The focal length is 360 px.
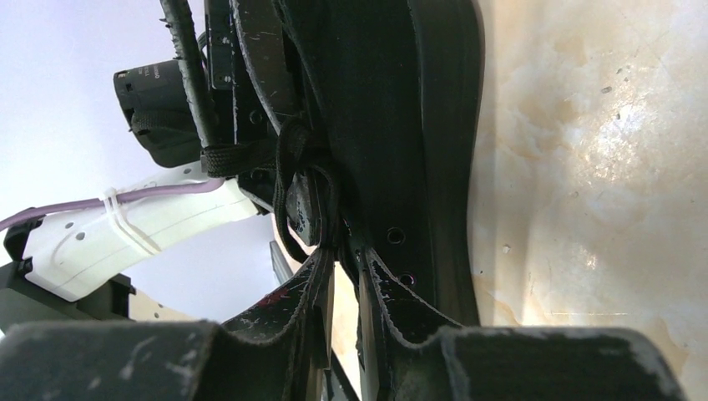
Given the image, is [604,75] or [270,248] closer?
[604,75]

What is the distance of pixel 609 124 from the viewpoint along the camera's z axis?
0.102m

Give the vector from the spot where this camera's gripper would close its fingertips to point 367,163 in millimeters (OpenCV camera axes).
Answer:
(9, -36, -10)

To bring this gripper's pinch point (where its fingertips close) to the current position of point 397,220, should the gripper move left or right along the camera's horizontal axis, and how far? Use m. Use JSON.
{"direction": "right", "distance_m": 0.021}

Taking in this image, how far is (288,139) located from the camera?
141 mm

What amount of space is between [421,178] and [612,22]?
0.244 ft

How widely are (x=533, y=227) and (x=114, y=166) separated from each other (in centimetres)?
75.1

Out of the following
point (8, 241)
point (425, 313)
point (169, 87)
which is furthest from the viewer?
point (8, 241)

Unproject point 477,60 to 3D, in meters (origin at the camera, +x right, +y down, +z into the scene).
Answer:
(0.047, -0.055, 0.138)

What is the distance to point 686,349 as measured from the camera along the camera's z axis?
95 mm

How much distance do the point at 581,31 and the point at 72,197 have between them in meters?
0.811

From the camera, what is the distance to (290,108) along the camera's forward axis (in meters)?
0.149

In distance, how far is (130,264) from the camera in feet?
1.028

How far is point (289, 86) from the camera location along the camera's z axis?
0.489ft

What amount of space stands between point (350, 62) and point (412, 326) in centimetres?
9.5

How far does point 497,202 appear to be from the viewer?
0.489 ft

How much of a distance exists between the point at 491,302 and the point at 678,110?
0.344ft

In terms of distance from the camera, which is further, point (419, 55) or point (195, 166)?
point (195, 166)

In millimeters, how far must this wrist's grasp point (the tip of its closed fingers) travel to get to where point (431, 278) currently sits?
39

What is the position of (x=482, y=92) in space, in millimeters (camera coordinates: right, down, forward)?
(51, -44, 144)

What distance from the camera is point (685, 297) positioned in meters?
0.093

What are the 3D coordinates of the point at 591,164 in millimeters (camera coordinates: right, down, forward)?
(72, -12, 109)

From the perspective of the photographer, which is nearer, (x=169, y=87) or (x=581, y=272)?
(x=581, y=272)

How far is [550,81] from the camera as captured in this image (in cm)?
11.6

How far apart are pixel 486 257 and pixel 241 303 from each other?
2.689 feet

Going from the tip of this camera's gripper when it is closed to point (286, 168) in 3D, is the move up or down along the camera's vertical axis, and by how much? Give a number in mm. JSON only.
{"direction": "up", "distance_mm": 34}

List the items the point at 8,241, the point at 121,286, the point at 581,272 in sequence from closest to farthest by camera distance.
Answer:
the point at 581,272 → the point at 8,241 → the point at 121,286
